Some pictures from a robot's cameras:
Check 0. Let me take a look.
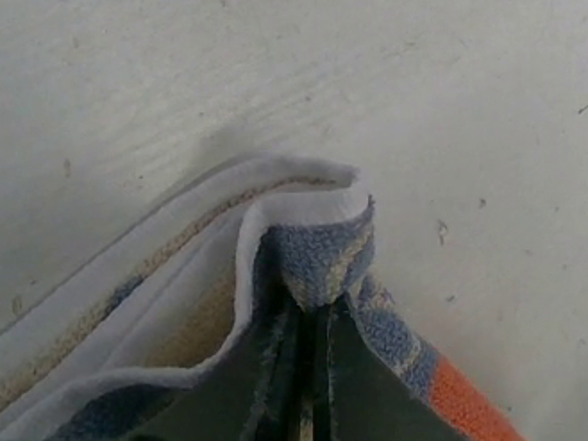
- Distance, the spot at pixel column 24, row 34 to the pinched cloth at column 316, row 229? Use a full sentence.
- Measured in 3D, the distance from the spot at pixel column 24, row 34 to the pinched cloth at column 316, row 229 is 2.4 inches.
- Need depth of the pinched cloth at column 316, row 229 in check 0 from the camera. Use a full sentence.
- From where the picture was taken, the pinched cloth at column 316, row 229 in check 0 is about 5.3 inches away.
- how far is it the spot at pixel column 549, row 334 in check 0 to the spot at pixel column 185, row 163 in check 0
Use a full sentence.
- The estimated distance from the spot at pixel column 185, row 163 in check 0 to the spot at pixel column 549, row 334 in check 0 is 5.1 inches.
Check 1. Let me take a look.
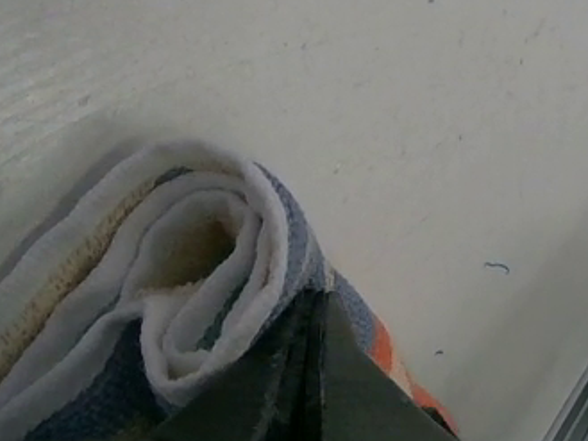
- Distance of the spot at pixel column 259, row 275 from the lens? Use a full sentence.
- The z-distance from the camera to the spot at pixel column 259, row 275 is 5.0 inches.
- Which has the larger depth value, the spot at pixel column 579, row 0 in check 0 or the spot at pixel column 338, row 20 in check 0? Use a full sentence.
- Given the spot at pixel column 579, row 0 in check 0 and the spot at pixel column 338, row 20 in check 0, the farther one from the lens is the spot at pixel column 579, row 0 in check 0.
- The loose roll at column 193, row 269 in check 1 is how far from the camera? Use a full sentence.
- As far as I can tell, the loose roll at column 193, row 269 in check 1 is 5.5 inches from the camera.
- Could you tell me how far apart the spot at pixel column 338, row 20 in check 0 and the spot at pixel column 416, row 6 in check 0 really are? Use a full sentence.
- The distance from the spot at pixel column 338, row 20 in check 0 to the spot at pixel column 416, row 6 in check 0 is 0.9 inches.
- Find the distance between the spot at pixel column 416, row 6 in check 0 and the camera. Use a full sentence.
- In camera coordinates, the spot at pixel column 416, row 6 in check 0 has a depth of 6.3 inches.
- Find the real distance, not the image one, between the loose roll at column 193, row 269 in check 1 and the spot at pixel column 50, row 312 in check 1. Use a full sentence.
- distance from the loose roll at column 193, row 269 in check 1 to the spot at pixel column 50, row 312 in check 1 is roughly 1.1 inches
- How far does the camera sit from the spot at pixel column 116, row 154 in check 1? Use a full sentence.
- The spot at pixel column 116, row 154 in check 1 lies at roughly 5.1 inches from the camera.
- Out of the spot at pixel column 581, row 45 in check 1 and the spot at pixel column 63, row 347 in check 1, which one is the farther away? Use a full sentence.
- Of the spot at pixel column 581, row 45 in check 1 and the spot at pixel column 63, row 347 in check 1, the one farther from the camera is the spot at pixel column 581, row 45 in check 1.
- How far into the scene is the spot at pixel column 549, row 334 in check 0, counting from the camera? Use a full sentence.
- The camera sees the spot at pixel column 549, row 334 in check 0 at a depth of 8.3 inches.
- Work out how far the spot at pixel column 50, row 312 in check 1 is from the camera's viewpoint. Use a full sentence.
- As far as I can tell, the spot at pixel column 50, row 312 in check 1 is 4.9 inches from the camera.
